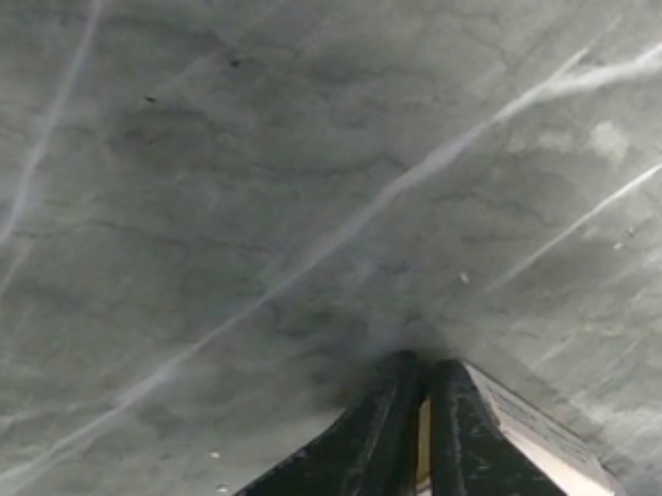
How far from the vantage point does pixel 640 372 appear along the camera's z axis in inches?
6.95

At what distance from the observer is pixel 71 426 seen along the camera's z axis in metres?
0.134

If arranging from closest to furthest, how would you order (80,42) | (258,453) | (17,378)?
1. (80,42)
2. (17,378)
3. (258,453)

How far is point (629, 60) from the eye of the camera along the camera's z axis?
119mm

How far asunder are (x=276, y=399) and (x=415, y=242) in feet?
0.116

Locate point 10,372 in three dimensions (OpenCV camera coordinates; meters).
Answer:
(-0.042, 0.016, 0.123)

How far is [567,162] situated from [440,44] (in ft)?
0.106

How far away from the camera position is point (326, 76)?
0.107 meters

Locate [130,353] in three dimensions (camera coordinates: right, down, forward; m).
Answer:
(-0.027, 0.015, 0.128)

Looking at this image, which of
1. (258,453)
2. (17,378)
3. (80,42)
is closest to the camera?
(80,42)

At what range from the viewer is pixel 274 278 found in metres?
0.127

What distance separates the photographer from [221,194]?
0.114 meters

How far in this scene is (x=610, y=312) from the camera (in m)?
0.159

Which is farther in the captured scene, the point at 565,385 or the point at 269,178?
the point at 565,385

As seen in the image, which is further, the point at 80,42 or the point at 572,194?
the point at 572,194

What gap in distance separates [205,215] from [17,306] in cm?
2.6

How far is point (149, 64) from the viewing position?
0.100 metres

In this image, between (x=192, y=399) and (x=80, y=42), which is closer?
(x=80, y=42)

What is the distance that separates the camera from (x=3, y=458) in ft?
0.440

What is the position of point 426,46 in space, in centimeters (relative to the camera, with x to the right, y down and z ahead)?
(1.2, -2.4, 10.8)

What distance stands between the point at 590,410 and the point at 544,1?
0.330ft

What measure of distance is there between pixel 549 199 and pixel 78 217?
0.220 ft

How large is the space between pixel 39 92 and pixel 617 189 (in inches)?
3.34
